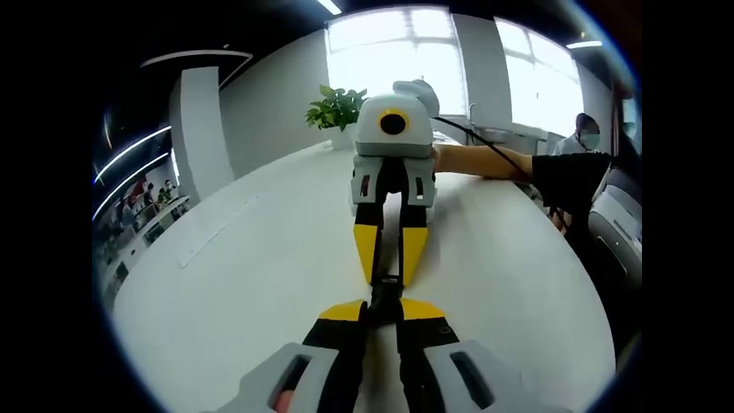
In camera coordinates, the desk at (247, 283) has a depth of 153 millimetres.
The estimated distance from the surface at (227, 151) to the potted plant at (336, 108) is 2597 millimetres.
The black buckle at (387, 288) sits 133 millimetres from the camera.
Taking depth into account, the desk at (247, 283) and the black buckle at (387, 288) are 149 millimetres apart.
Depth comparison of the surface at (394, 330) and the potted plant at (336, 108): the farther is the potted plant at (336, 108).
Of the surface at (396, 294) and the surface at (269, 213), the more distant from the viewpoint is the surface at (269, 213).
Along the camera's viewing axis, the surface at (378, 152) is 166 millimetres out.
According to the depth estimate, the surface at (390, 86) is 1813 millimetres from the camera.
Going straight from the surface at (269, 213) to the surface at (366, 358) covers 295 millimetres.
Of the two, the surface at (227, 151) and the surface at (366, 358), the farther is the surface at (227, 151).
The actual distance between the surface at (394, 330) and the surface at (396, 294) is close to 28 millimetres.
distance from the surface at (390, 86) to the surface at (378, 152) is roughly 2259 millimetres
